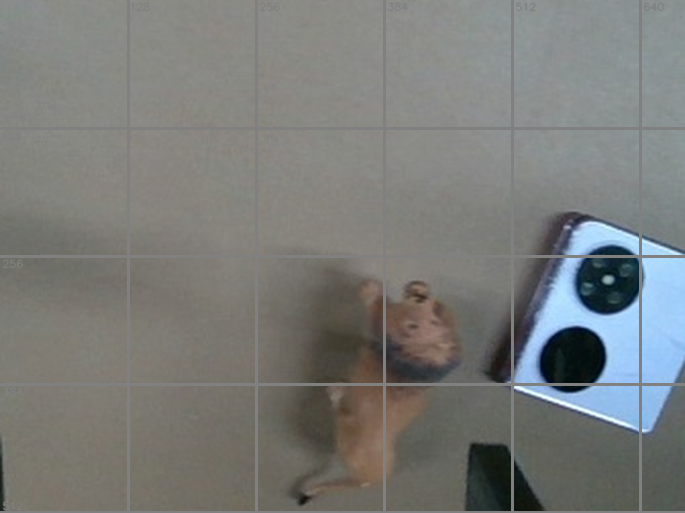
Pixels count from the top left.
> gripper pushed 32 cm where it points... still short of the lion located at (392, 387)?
no
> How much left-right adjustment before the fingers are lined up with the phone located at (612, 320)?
About 15.6 cm to the right.
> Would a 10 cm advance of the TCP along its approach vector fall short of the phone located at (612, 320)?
yes
